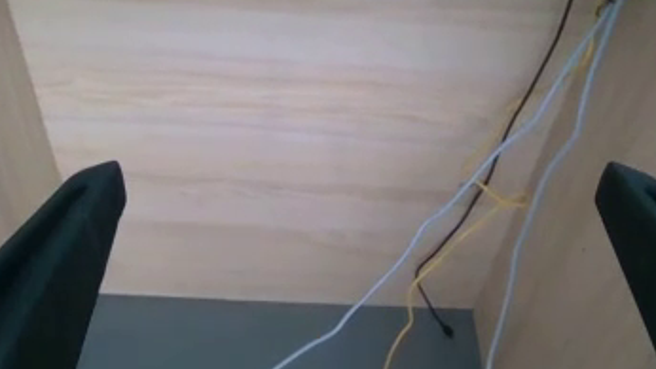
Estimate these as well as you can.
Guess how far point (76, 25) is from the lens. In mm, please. 828
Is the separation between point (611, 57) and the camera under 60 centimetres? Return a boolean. False
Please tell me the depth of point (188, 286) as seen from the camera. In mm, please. 1194
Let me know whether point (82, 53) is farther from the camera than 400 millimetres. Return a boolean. True
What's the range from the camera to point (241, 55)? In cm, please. 86.1
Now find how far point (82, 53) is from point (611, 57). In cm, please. 67.1
